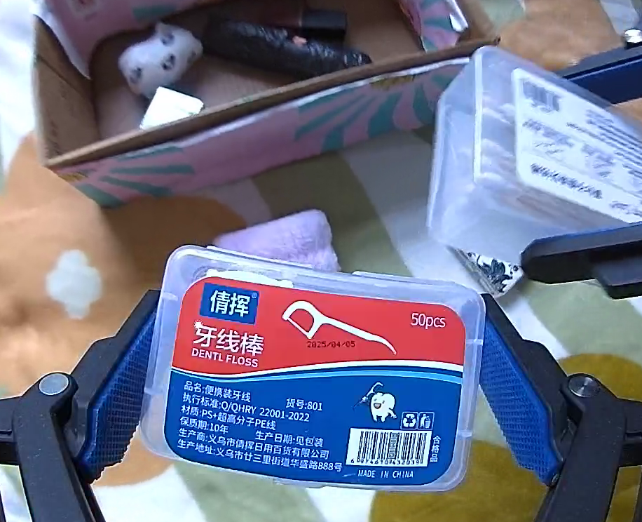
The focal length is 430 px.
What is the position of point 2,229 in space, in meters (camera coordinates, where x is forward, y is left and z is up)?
(0.292, 0.269, 0.017)

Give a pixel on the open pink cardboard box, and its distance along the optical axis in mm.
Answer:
[251,142], 291 mm

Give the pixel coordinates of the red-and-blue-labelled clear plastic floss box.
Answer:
(321, 370)

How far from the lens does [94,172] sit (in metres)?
0.26

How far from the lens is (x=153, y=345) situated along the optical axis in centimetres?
9.6

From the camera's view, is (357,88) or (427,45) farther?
(427,45)

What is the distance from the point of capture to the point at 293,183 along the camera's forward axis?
13.46 inches

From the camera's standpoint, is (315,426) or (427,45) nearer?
(315,426)

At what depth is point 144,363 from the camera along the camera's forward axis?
0.310 ft

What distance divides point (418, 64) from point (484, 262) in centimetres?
15.8

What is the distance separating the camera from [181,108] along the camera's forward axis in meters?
0.30

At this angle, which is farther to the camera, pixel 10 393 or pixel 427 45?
pixel 427 45

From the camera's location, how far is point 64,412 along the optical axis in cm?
7.1

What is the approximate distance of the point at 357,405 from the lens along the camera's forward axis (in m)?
0.09

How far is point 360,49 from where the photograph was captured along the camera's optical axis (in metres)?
0.36

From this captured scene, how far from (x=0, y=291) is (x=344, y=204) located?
0.30 meters

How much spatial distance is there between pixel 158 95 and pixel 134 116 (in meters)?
0.04

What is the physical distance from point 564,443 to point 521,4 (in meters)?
0.51

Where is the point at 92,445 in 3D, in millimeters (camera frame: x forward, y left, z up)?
(68, 42, -36)
